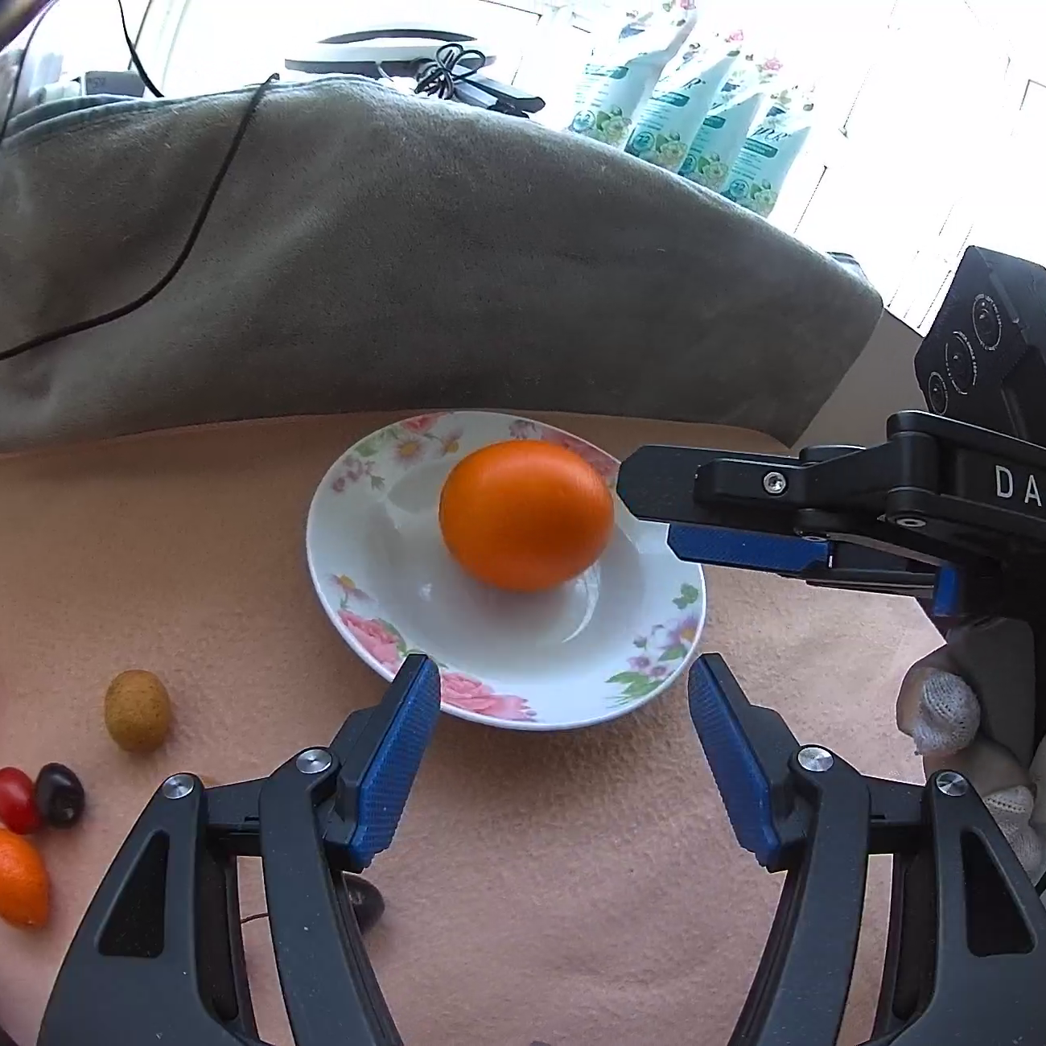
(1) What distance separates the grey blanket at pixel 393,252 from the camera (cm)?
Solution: 18.9 centimeters
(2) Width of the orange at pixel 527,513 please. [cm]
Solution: 6.9 centimeters
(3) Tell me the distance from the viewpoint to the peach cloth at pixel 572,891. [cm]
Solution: 13.8 centimeters
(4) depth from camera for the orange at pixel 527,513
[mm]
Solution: 181 millimeters
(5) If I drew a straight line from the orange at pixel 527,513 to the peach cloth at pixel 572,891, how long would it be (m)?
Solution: 0.138 meters
